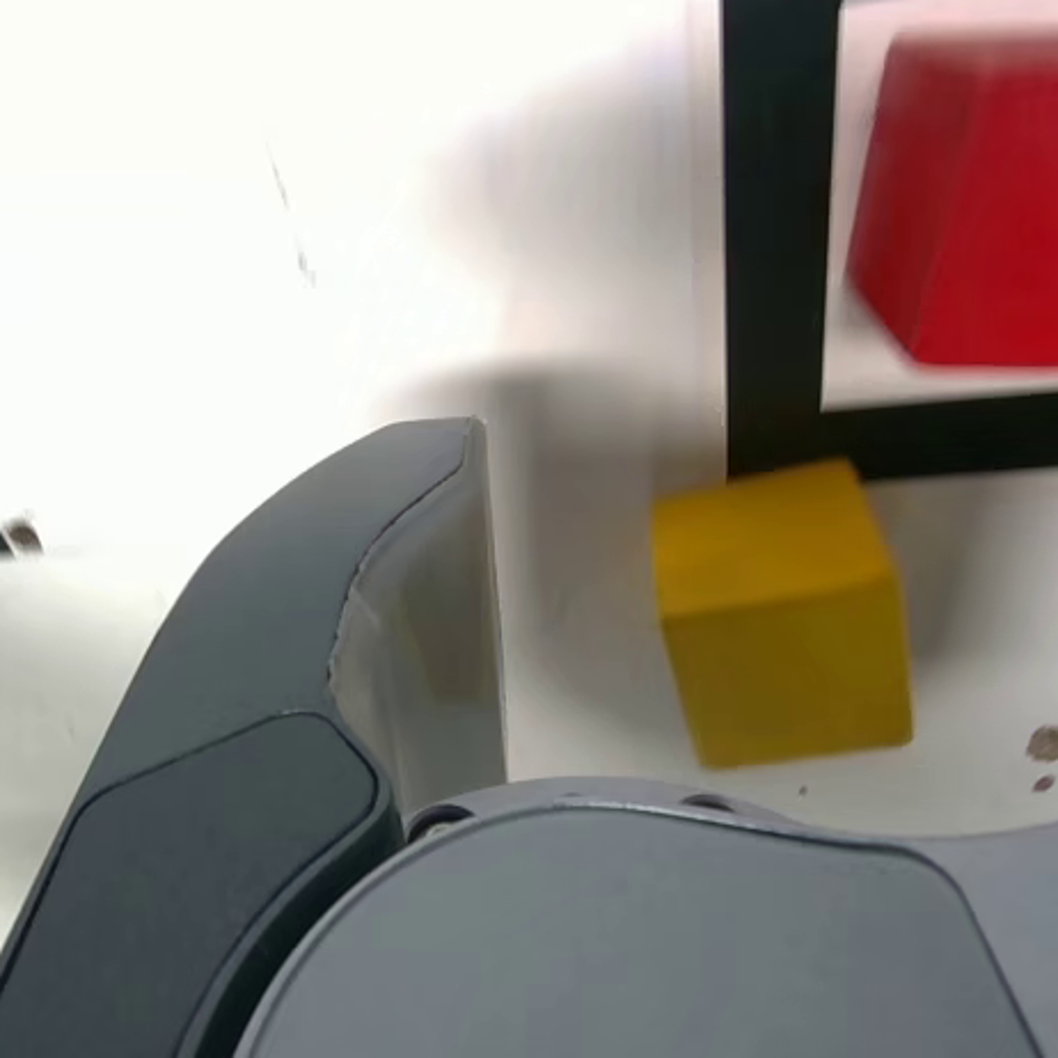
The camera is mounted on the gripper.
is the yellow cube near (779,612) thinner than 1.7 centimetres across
No.
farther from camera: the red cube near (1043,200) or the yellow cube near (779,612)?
The yellow cube.
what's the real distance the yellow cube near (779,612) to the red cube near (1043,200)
7 centimetres.
